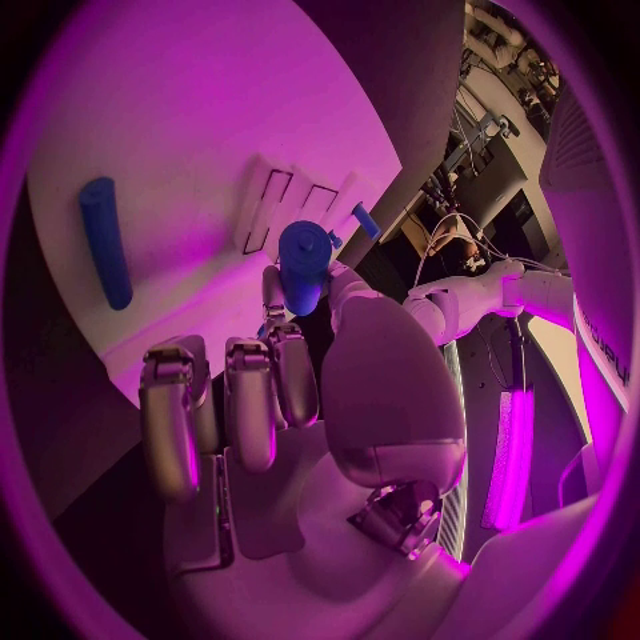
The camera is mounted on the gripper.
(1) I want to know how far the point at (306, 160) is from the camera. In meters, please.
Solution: 0.108 m.
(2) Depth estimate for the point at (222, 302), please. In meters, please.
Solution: 0.160 m.
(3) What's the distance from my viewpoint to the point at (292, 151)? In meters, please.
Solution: 0.094 m.
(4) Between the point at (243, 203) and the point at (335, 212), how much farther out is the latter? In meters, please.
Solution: 0.086 m.
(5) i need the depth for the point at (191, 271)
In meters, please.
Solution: 0.102 m.
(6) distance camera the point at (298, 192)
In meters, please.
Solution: 0.106 m.
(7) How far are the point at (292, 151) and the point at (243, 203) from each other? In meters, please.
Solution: 0.041 m.
